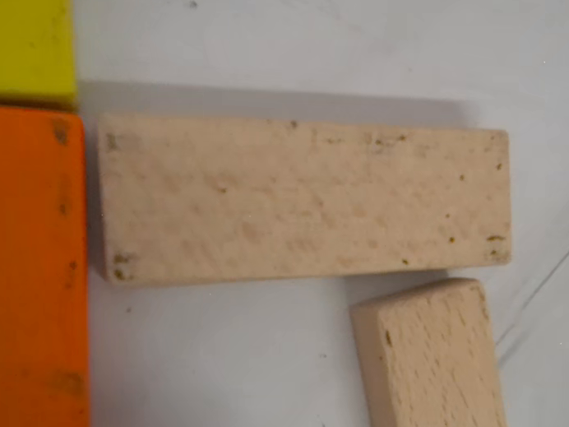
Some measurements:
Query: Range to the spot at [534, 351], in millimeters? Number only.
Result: 140
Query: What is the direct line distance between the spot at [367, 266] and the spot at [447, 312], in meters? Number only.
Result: 0.022
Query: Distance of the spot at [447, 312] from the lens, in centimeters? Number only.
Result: 11.9
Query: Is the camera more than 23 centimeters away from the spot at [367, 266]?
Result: No.
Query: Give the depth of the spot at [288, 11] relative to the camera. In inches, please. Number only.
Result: 5.0
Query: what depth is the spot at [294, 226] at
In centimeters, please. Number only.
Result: 11.1
